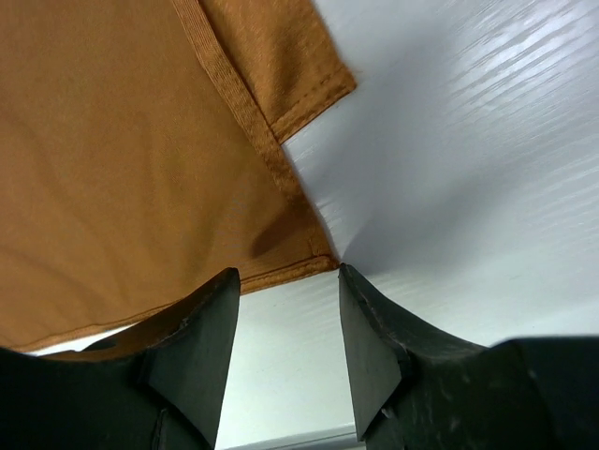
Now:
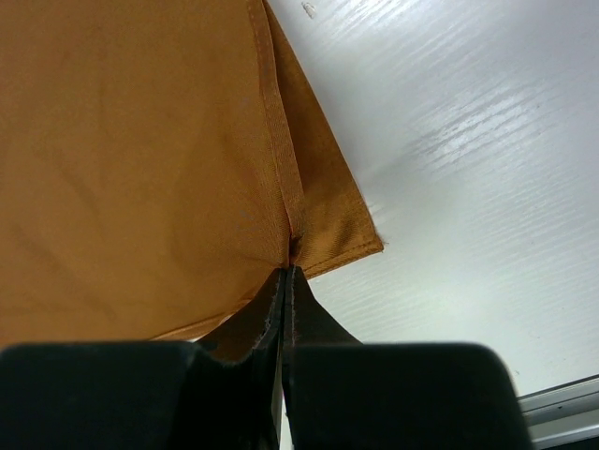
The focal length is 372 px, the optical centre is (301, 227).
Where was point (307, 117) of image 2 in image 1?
out of view
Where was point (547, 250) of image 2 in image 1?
out of view
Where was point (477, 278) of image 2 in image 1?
[584, 172]
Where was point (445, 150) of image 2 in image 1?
out of view
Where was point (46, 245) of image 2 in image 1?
out of view
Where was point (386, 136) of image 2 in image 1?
out of view
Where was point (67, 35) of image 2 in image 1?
out of view
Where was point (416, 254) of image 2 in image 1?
[473, 132]
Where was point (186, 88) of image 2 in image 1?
out of view
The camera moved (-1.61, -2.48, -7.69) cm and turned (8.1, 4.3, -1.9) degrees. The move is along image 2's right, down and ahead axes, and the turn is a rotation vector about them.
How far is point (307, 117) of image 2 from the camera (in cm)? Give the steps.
In image 1: out of view, so can't triangulate
Depth by eye ≈ 17.1 cm
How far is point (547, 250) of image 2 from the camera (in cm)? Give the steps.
In image 1: out of view, so can't triangulate
Depth by eye ≈ 18.1 cm
